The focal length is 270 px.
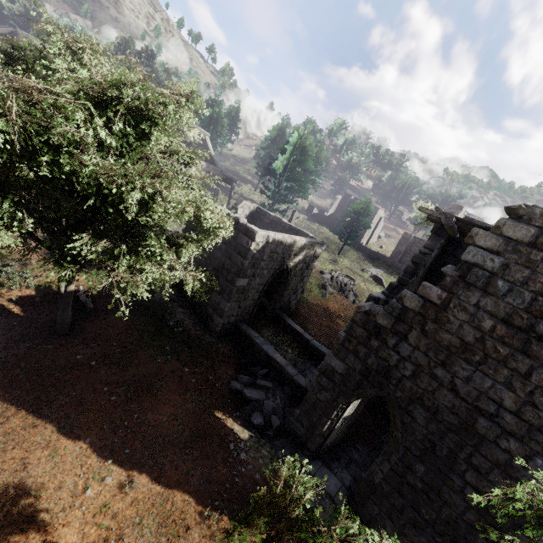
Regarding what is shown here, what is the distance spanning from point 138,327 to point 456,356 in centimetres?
1039

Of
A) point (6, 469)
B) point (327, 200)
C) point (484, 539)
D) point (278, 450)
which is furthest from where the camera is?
point (327, 200)

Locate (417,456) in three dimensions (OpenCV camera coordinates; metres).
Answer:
(3.86, 4.87, 7.16)

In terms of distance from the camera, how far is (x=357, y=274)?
30484 millimetres

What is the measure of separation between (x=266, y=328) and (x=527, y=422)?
1040 cm

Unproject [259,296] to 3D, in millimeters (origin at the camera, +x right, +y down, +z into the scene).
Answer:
(-592, 1205, 13070)

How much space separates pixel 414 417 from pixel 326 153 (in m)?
54.9

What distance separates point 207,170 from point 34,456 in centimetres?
2488

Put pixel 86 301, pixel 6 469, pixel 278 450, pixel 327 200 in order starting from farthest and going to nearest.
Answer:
pixel 327 200, pixel 86 301, pixel 278 450, pixel 6 469

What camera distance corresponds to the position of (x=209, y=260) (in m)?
12.4

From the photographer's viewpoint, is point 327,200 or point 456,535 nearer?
point 456,535

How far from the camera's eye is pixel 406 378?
7.32 m

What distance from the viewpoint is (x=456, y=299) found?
6625 millimetres

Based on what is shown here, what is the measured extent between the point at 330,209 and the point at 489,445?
160 feet

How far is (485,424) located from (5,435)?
11.0 meters

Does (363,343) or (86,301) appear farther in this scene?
(86,301)

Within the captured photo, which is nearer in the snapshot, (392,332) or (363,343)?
(392,332)

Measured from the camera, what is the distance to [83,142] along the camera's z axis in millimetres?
4656

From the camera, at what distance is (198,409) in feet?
28.7

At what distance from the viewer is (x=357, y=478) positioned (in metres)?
9.65

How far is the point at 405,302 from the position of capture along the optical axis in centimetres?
728

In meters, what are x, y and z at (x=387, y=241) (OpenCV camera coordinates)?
(23.27, -6.05, 54.56)

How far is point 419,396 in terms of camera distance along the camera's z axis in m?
7.13
